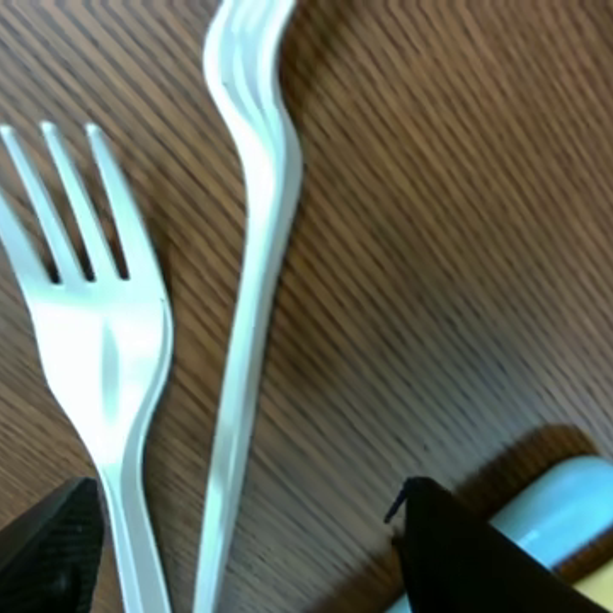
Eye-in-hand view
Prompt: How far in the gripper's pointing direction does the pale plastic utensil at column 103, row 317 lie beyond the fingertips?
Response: Around 0.9 inches to go.

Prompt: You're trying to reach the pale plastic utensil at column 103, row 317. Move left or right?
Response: The pale plastic utensil at column 103, row 317? left.

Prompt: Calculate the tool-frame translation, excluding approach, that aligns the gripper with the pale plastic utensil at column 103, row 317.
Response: Move the gripper 1.1 inches left and 0.9 inches up.

